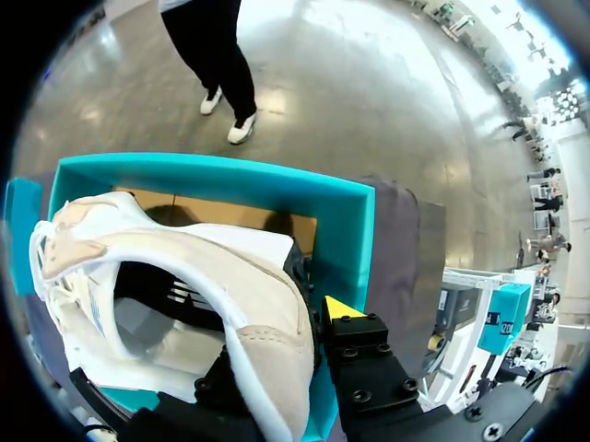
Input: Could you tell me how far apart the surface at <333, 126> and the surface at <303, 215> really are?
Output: Estimated: 1160 millimetres.
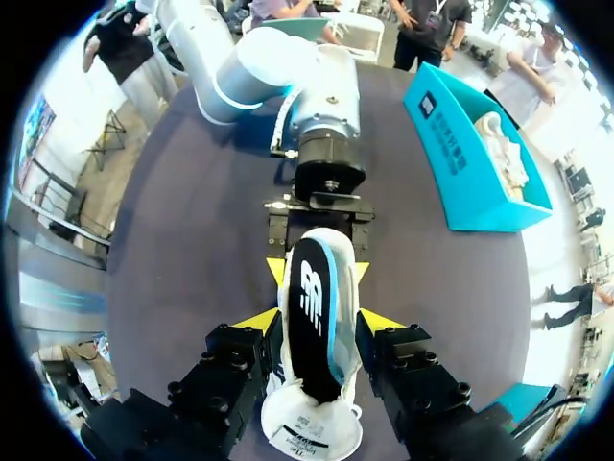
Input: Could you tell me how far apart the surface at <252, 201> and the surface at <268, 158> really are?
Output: Estimated: 82 millimetres.
